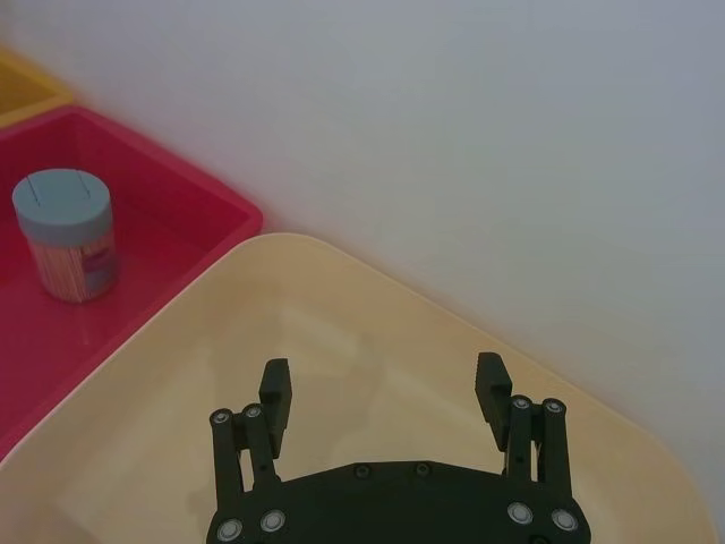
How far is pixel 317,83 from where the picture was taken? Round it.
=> 11 in
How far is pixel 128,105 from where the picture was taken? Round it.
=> 13 in
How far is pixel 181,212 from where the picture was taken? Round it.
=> 13 in
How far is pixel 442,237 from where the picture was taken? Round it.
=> 12 in
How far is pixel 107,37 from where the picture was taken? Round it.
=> 12 in
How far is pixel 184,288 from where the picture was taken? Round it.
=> 10 in
